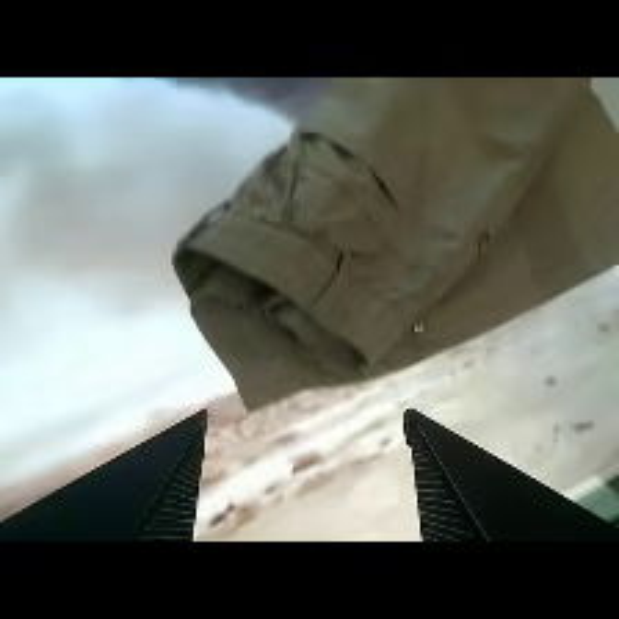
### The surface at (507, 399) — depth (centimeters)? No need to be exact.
Close to 43 centimeters.

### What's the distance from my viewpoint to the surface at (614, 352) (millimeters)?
Its depth is about 455 millimeters.

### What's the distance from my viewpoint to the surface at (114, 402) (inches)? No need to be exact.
Somewhere near 16 inches.

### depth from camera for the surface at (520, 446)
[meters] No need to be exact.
Its depth is about 0.43 meters.

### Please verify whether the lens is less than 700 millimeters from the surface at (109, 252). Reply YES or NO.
YES

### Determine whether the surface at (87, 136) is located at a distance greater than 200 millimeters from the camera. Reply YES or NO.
YES

